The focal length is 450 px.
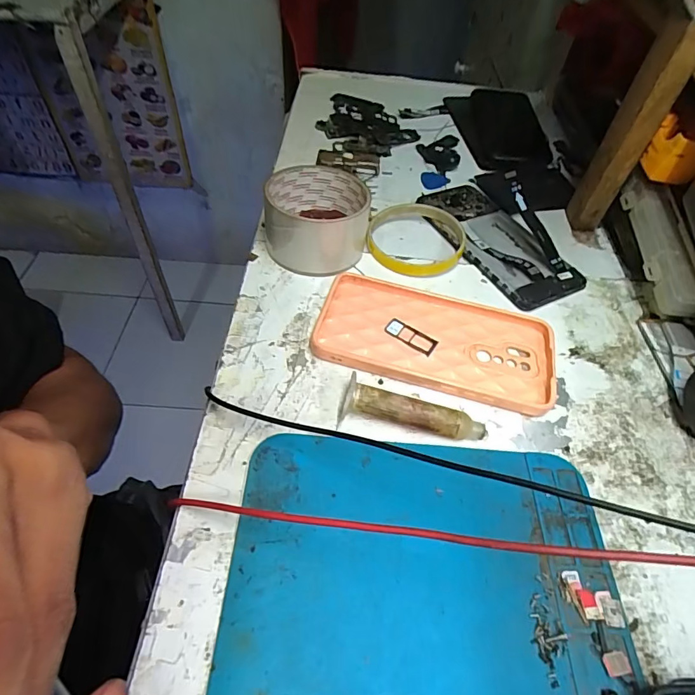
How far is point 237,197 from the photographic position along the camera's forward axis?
1.492 m

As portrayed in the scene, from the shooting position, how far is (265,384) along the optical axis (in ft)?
0.951

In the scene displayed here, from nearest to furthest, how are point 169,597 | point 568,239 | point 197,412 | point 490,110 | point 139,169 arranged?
point 169,597
point 568,239
point 490,110
point 197,412
point 139,169

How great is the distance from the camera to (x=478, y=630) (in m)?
0.217

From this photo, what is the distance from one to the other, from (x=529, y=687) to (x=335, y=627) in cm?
9.2

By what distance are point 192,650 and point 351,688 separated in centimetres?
7.3

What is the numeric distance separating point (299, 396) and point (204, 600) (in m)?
0.121

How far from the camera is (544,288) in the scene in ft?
1.183

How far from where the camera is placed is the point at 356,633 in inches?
8.32

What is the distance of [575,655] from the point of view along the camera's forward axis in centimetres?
21.2

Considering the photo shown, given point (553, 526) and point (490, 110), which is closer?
point (553, 526)

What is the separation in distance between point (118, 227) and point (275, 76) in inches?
31.64

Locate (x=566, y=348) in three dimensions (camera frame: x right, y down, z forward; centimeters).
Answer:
(16.3, 0.1, 33.1)

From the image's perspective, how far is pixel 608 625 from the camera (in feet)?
0.722

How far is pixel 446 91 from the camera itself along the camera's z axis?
57.4cm

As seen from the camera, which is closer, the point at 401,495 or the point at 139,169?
the point at 401,495

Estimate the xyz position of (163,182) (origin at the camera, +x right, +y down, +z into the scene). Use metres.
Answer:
(-0.607, -0.544, 1.476)

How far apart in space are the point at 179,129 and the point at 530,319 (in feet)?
4.560

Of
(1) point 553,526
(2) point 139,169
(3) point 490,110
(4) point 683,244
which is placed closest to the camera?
(1) point 553,526

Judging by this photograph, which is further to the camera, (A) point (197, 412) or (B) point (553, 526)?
(A) point (197, 412)

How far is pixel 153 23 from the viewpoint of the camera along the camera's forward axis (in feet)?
3.880

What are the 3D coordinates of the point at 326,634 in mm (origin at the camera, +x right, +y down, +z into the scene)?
(-10, 135, 210)

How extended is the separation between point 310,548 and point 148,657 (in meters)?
0.084
